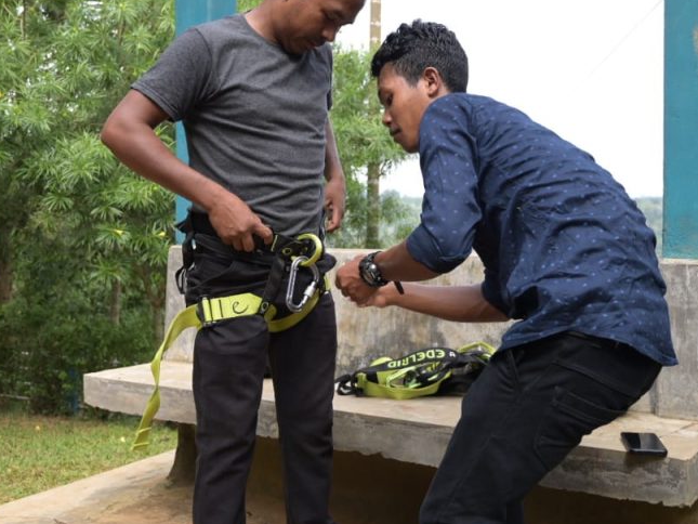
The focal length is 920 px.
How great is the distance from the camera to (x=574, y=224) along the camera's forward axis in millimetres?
2184

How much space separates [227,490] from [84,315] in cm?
965

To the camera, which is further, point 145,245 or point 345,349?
point 145,245

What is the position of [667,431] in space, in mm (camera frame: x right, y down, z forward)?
(1004, 534, 2943)

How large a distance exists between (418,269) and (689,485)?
0.98m

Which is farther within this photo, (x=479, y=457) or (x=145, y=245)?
(x=145, y=245)

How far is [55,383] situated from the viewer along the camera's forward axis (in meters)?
10.5

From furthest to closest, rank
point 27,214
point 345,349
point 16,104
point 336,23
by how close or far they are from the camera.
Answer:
point 27,214 → point 16,104 → point 345,349 → point 336,23

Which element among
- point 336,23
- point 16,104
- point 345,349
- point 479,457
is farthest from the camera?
point 16,104

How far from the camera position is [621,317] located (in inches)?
83.0

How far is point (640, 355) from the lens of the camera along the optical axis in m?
2.16

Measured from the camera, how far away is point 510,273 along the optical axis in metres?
2.34

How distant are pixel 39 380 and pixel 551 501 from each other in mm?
8482

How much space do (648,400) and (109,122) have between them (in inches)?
80.0

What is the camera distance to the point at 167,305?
14.2ft

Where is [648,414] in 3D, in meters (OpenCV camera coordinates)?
(1.03, 0.52, 3.19)

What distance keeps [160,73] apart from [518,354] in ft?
3.82

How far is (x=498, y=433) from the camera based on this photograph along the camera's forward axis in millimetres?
2146

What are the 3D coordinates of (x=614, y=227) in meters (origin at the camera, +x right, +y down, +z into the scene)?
(0.63, -0.08, 2.20)

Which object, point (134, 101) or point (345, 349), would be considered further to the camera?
point (345, 349)

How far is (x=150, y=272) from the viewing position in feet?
30.4

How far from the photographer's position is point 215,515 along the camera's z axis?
96.9 inches

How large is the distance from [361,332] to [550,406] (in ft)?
6.03
